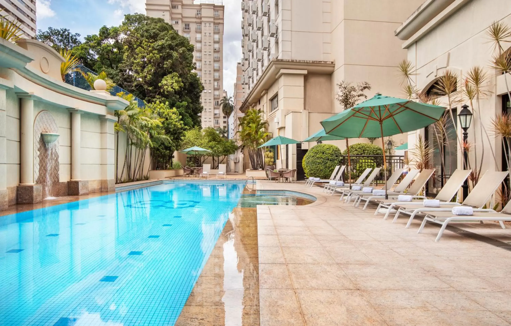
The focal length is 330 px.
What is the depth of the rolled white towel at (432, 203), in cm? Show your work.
Opposite edges: (423, 203), (439, 203)
True span ≈ 29.6 cm
Apparent span = 439 - 423 = 16 px
Distance = focal length * true span / apparent span = 330 * 29.6 / 16 = 610.5 cm
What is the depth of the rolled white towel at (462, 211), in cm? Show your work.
Opposite edges: (451, 210), (473, 211)
True span ≈ 33.4 cm
Apparent span = sqrt((473 - 451)^2 + (211 - 210)^2) = 22 px
Distance = focal length * true span / apparent span = 330 * 33.4 / 22 = 501.0 cm
